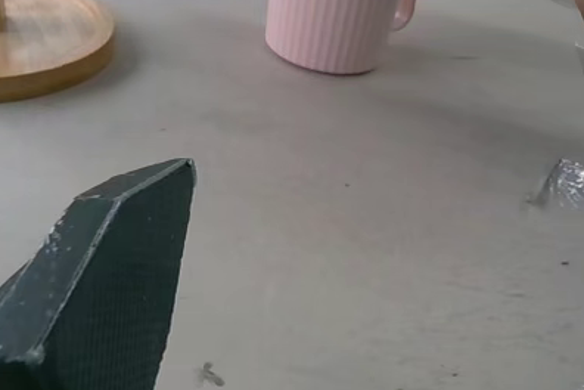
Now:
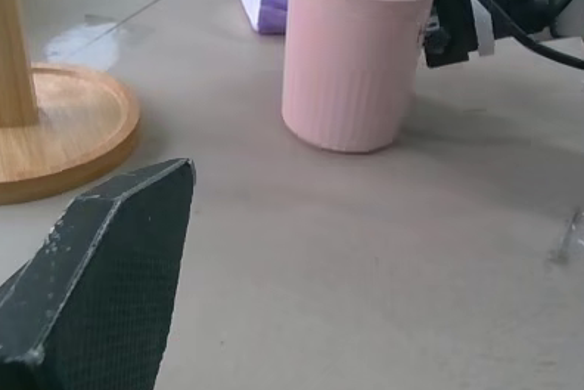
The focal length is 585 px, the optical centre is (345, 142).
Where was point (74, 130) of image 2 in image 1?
[42, 40]
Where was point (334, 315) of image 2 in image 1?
[297, 233]
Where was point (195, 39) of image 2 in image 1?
out of view
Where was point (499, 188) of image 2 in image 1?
[481, 132]
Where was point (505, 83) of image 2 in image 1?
[496, 39]
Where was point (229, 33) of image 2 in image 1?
out of view
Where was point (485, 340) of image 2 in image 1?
[454, 269]
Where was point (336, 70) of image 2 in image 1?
out of view
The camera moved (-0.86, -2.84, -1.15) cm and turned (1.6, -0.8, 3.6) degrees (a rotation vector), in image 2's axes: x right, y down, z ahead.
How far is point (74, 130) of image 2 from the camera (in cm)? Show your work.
In image 1: (42, 40)
Lens distortion: small
Without the rotation = (42, 40) rotated by (-1.6, 0.8, -3.6) degrees = (48, 76)
Disparity in y = 76 - 130 = -54 px
Pixels from centre = 76 - 142 = -66 px
Depth = (focal length * move down - pixels from centre * move ahead) / disparity = (585 * (-2.84) - (-66) * (-1.15)) / (-54) = (-1661.4 - 75.9) / (-54) = -1737.3 / (-54) = 32.2 cm
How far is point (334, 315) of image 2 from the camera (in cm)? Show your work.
In image 1: (297, 233)
Lens distortion: small
Without the rotation = (297, 233) rotated by (-1.6, 0.8, -3.6) degrees = (311, 252)
Disparity in y = 252 - 315 = -63 px
Pixels from centre = 252 - 142 = 110 px
Depth = (focal length * move down - pixels from centre * move ahead) / disparity = (585 * (-2.84) - 110 * (-1.15)) / (-63) = (-1661.4 - (-126.5)) / (-63) = -1534.9 / (-63) = 24.4 cm
